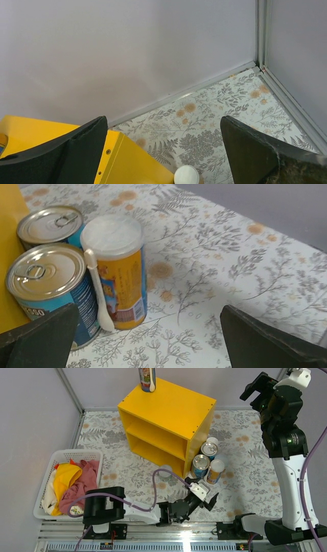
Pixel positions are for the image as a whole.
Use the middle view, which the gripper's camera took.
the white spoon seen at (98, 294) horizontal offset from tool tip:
0.057 meters left.
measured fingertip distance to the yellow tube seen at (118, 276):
0.107 meters.
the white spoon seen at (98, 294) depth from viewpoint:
0.268 meters.
